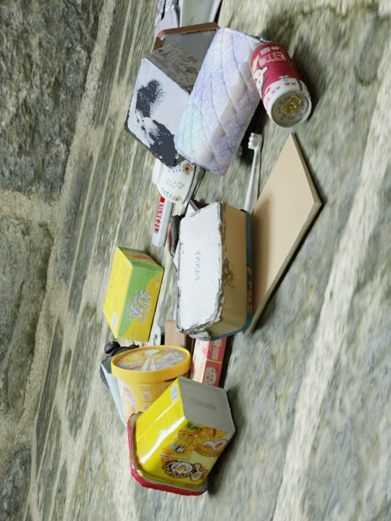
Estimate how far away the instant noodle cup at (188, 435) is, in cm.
86.5
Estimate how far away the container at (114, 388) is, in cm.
109.7
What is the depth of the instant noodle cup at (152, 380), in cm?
99.0
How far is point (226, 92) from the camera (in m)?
0.92
